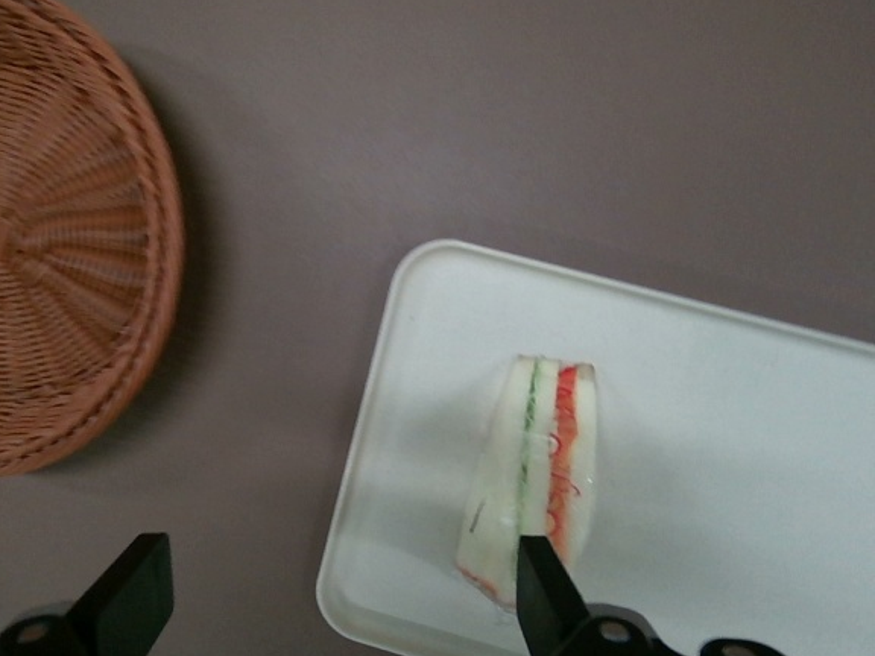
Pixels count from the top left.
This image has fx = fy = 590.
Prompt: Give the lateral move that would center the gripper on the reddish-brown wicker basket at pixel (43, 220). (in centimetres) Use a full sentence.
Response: To line the gripper up with the reddish-brown wicker basket at pixel (43, 220), it needs to move 20.8 cm left.

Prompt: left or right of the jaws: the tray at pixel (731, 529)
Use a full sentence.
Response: To reach the tray at pixel (731, 529), the hand has to go right.

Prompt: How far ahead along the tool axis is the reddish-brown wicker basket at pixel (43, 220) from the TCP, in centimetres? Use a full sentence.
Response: Along the tool axis, the reddish-brown wicker basket at pixel (43, 220) sits beyond the tool tip by 22.8 cm.

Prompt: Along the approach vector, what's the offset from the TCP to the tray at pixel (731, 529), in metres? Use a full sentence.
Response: For the fingertips to be even with the tray at pixel (731, 529), the arm must advance 0.182 m.

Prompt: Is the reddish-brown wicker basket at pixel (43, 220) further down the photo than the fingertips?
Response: No.

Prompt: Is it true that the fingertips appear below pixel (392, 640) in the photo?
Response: No.

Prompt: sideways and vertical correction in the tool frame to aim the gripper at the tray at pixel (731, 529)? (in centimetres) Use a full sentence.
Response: To center the tray at pixel (731, 529) on the tool axis, the gripper moves 22.0 cm right and 8.6 cm down.

